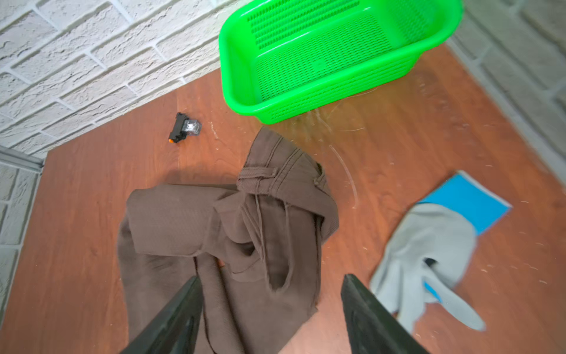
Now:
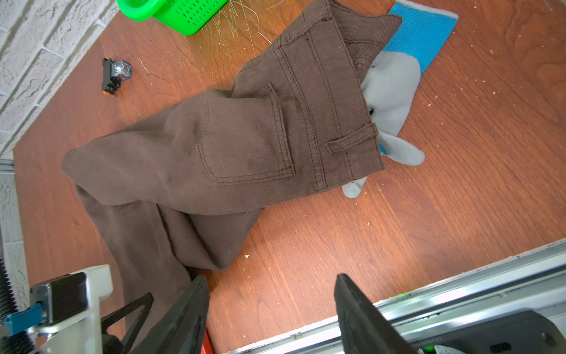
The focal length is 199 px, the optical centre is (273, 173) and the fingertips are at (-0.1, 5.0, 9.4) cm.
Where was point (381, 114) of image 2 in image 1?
[441, 266]
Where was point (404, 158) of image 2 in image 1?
[461, 316]
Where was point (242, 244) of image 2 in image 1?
[281, 348]
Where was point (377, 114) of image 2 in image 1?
[438, 265]
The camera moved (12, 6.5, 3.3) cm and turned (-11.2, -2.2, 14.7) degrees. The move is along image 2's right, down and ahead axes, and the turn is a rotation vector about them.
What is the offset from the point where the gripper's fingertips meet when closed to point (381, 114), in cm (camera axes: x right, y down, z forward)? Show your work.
Same point in image 1: (441, 266)
Lens distortion: small
Without the rotation = (441, 266) rotated by (11.2, 2.2, -14.7) degrees = (459, 180)
Disparity in x = 459 − 381 = 78 px
Pixels from centre = 459 − 273 = 186 px
Depth = (focal length × move right − pixels from centre × move ahead) ÷ disparity = (199 × 12 − 186 × 3.3) ÷ 78 = (2388 − 613.8) ÷ 78 = 1774.2 ÷ 78 = 22.7 cm
Right of the camera ≈ 12.3 cm
Down from the camera ≈ -6.3 cm
Offset = (right, down, depth) − fingertips = (12.3, -6.3, 22.7) − (-0.1, 5.0, 9.4) = (12.4, -11.3, 13.3) cm
Would the fingertips close on that exact spot? no
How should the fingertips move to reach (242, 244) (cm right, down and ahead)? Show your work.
Same point in image 1: (281, 348)
Lens distortion: small
Without the rotation = (281, 348) rotated by (11.2, 2.2, -14.7) degrees = (321, 282)
Disparity in x = 321 − 242 = 79 px
Pixels from centre = 321 − 273 = 48 px
Depth = (focal length × move right − pixels from centre × move ahead) ÷ disparity = (199 × 12 − 48 × 3.3) ÷ 79 = (2388 − 158.4) ÷ 79 = 2229.6 ÷ 79 = 28.2 cm
Right of the camera ≈ -4.4 cm
Down from the camera ≈ 9.5 cm
Offset = (right, down, depth) − fingertips = (-4.4, 9.5, 28.2) − (-0.1, 5.0, 9.4) = (-4.3, 4.5, 18.8) cm
Would the fingertips close on that exact spot? no
